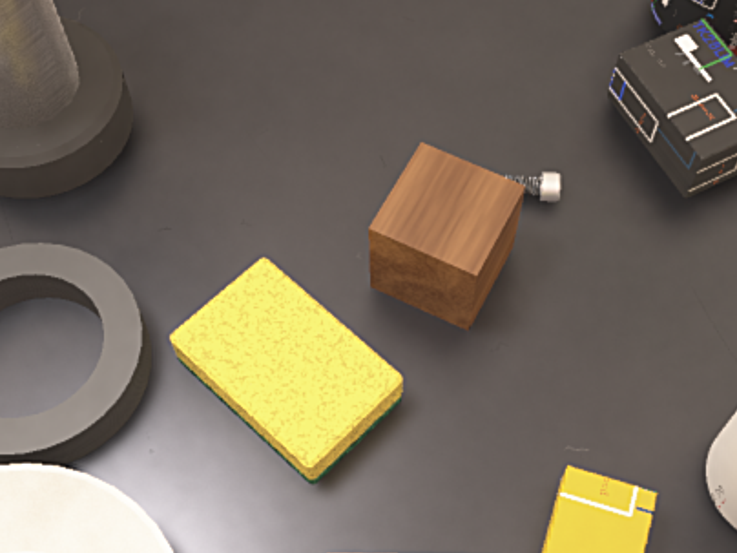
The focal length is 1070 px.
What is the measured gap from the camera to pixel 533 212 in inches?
22.76

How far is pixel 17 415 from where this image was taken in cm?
52.4

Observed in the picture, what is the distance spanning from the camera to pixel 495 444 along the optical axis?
51.2 cm

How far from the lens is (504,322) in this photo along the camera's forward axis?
54.5 cm

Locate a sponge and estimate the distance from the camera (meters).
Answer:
(289,369), 0.504 meters

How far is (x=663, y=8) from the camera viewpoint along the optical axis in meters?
0.626

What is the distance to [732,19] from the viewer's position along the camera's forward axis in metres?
0.597

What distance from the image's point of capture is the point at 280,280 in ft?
1.733

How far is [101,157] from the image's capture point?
582 mm
